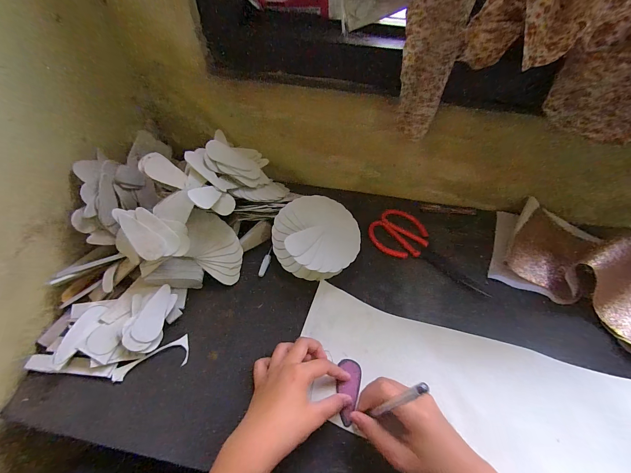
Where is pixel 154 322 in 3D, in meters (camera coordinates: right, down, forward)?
(-0.199, 0.107, 0.339)

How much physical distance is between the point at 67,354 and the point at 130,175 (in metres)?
0.24

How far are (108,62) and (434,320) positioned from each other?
1.940 ft

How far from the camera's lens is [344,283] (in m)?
0.42

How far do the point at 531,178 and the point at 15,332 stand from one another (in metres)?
0.75

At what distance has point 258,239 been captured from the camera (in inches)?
17.18

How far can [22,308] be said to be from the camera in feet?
1.06

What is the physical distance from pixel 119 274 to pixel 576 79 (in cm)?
63.5

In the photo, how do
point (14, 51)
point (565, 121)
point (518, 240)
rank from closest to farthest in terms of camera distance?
point (14, 51), point (565, 121), point (518, 240)

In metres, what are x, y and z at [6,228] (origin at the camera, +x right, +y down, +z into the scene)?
(-0.336, -0.008, 0.297)

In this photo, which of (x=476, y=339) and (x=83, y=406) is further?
(x=476, y=339)

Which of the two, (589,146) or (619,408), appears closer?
(619,408)

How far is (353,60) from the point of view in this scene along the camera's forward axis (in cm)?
40.0

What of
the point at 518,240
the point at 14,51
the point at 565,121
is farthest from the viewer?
the point at 518,240

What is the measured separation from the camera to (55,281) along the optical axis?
33.6 centimetres

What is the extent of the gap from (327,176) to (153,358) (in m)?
0.39

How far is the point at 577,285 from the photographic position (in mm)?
401

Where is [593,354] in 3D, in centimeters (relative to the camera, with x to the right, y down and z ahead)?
(37.7, 16.0, 37.1)

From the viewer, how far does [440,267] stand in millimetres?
439

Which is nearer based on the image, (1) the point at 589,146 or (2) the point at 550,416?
(2) the point at 550,416

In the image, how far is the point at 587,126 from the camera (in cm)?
38.4

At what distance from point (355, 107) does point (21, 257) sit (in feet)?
1.58

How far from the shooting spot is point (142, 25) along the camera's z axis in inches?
15.66
